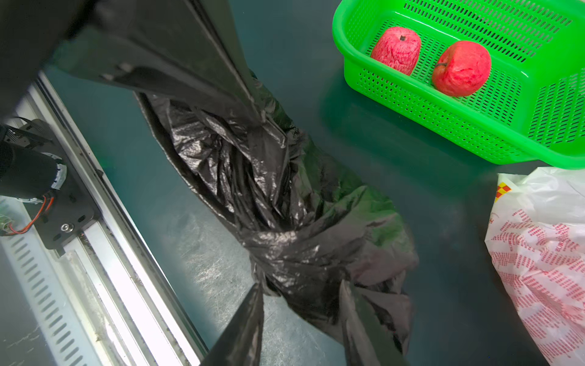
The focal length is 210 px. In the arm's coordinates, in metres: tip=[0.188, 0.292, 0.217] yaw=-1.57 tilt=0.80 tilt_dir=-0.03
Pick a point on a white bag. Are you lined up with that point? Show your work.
White bag: at (535, 238)
Going straight down, the gripper lands at: (295, 289)
Error right in the image ~ 0.295 m
Error up in the image ~ 0.038 m
Image right, in the arm's axes = (cos(yaw), sin(yaw)) = (cos(-1.57), sin(-1.57)) = (0.001, -1.000)
Image up, in the arm's axes = (-sin(yaw), cos(yaw)) = (1.000, 0.001)
Move = error right * image right + error up * image up = 0.295 * (0.001, -1.000) + 0.038 * (1.000, 0.001) = (0.038, -0.295) m
Goal = tip + move = (0.188, 0.292) + (0.038, -0.295) = (0.226, -0.003) m
Distance to move = sqrt(0.038**2 + (-0.295)**2) = 0.297 m
Lined up (within 0.02 m)? 0.297 >= 0.02, so no
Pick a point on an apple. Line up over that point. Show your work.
Apple: at (464, 65)
Going straight down, the gripper lands at: (295, 289)
Error right in the image ~ 0.257 m
Error up in the image ~ 0.274 m
Image right, in the arm's axes = (cos(yaw), sin(yaw)) = (cos(-1.57), sin(-1.57)) = (0.001, -1.000)
Image up, in the arm's axes = (-sin(yaw), cos(yaw)) = (1.000, 0.001)
Move = error right * image right + error up * image up = 0.257 * (0.001, -1.000) + 0.274 * (1.000, 0.001) = (0.274, -0.257) m
Goal = tip + move = (0.188, 0.292) + (0.274, -0.257) = (0.462, 0.035) m
Distance to move = sqrt(0.274**2 + (-0.257)**2) = 0.376 m
Lined up to begin with (within 0.02 m)? 0.376 >= 0.02, so no
